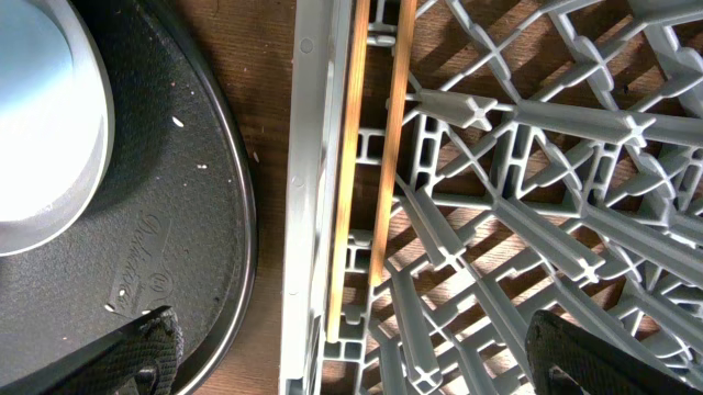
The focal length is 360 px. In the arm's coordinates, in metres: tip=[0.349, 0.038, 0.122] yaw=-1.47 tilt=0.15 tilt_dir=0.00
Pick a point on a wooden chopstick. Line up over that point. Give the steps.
Wooden chopstick: at (385, 185)
Spot straight below the gripper: (346, 206)
Offset right in the image ~ 0.021 m
Offset up in the image ~ 0.011 m
Image right, in the arm's axes = (cos(yaw), sin(yaw)) = (cos(-1.47), sin(-1.47)) = (0.101, -0.995)
Image up, in the arm's axes = (-sin(yaw), cos(yaw)) = (0.995, 0.101)
Move = offset right * image right + offset up * image up = 0.021 * (0.101, -0.995) + 0.011 * (0.995, 0.101) = (0.013, -0.020) m
New position = tip + move = (0.349, 0.038) + (0.013, -0.020) = (0.362, 0.018) m
Length of the move = sqrt(0.013**2 + (-0.020)**2) = 0.024 m
Lined up before the move (within 0.02 m)? 0.024 >= 0.02, so no
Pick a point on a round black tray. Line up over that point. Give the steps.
Round black tray: at (157, 248)
Spot straight below the gripper: (346, 206)
Offset right in the image ~ -0.120 m
Offset up in the image ~ -0.036 m
Image right, in the arm's axes = (cos(yaw), sin(yaw)) = (cos(-1.47), sin(-1.47)) = (0.101, -0.995)
Image up, in the arm's axes = (-sin(yaw), cos(yaw)) = (0.995, 0.101)
Move = offset right * image right + offset up * image up = -0.120 * (0.101, -0.995) + (-0.036) * (0.995, 0.101) = (-0.048, 0.116) m
New position = tip + move = (0.349, 0.038) + (-0.048, 0.116) = (0.301, 0.154) m
Length of the move = sqrt((-0.048)**2 + 0.116**2) = 0.126 m
Lined up before the move (within 0.02 m)? 0.126 >= 0.02, so no
